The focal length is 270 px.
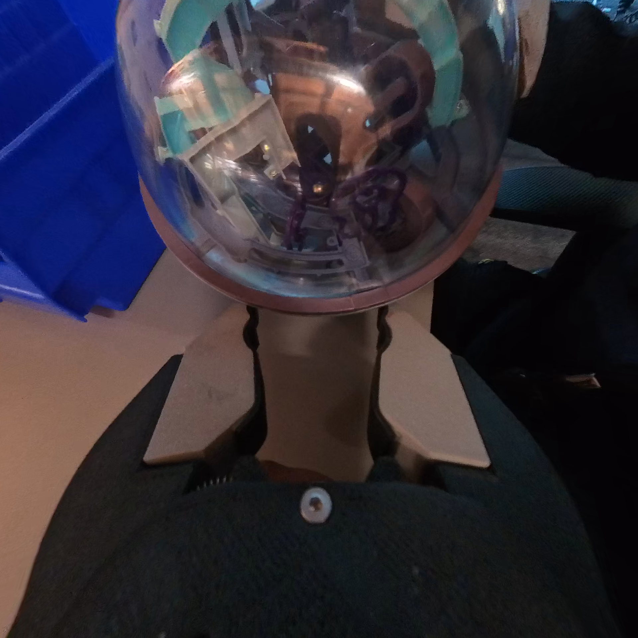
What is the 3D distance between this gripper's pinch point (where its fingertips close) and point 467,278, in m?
0.293

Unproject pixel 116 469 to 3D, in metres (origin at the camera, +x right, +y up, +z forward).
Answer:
(-0.045, -0.033, 0.059)

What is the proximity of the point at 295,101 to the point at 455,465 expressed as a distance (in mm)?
95

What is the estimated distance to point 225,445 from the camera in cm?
6.5

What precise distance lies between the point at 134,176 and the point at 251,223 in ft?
0.456

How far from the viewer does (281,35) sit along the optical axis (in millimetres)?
64

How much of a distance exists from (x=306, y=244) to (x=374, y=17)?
0.181ft

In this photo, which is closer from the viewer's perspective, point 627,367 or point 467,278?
point 627,367

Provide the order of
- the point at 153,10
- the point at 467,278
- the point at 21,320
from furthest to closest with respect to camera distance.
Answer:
the point at 467,278
the point at 21,320
the point at 153,10

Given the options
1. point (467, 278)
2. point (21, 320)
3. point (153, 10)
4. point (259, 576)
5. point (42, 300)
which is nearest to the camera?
point (259, 576)

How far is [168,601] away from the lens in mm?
39

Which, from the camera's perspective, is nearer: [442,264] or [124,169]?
[442,264]

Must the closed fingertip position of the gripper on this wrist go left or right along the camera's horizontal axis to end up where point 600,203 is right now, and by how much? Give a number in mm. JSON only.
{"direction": "right", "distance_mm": 315}

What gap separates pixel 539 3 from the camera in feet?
0.335

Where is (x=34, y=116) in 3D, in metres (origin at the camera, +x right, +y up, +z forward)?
(-0.274, 0.195, 0.258)

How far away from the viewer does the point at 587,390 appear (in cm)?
17.0

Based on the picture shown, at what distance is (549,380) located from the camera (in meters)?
0.192

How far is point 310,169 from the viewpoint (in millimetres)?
71

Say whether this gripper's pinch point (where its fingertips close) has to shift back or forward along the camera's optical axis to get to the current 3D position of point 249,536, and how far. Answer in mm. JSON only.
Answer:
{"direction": "back", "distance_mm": 106}

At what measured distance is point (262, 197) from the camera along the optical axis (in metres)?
0.075

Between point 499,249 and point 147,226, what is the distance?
1315 millimetres

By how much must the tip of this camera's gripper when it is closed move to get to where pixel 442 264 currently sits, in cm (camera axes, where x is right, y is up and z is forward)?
(4.2, 0.4, -6.1)

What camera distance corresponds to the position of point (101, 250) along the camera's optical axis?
0.512ft

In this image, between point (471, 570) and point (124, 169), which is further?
point (124, 169)

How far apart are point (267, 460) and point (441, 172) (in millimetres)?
153

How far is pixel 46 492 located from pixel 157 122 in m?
0.191

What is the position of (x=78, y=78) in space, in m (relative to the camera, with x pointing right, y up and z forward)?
(-0.256, 0.256, 0.285)
